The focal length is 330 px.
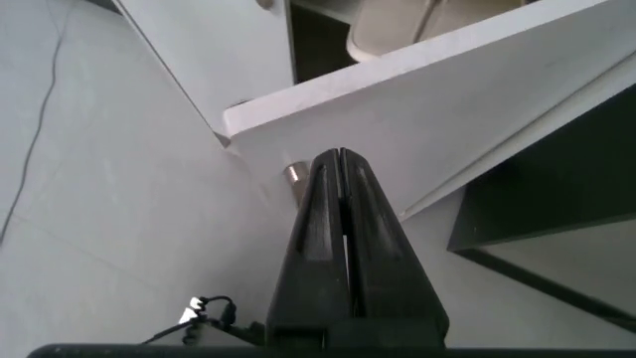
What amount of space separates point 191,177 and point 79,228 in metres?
0.400

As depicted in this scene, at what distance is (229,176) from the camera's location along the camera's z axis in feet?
3.552

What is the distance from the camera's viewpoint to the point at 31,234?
42.10 inches

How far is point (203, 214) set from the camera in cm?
104.3

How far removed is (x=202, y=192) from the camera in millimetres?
1069

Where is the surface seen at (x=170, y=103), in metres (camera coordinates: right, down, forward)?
(-0.536, -0.271, 1.187)

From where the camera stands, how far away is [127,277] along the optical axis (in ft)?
3.290

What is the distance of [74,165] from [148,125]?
0.947 ft

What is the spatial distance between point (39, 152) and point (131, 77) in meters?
0.424

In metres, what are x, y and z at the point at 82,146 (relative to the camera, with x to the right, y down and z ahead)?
(-0.839, -0.111, 1.157)

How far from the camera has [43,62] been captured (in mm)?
1292

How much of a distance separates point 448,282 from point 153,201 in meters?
0.959

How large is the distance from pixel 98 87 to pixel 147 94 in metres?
0.211

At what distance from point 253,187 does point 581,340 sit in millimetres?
1039

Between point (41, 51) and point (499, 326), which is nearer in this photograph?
point (499, 326)

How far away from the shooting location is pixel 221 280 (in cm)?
97.8

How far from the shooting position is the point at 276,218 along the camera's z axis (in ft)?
3.360

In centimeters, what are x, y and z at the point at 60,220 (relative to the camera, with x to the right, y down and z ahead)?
(-85.5, 14.3, 107.2)

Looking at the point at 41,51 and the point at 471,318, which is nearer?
the point at 471,318

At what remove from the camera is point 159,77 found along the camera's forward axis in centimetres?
118.9
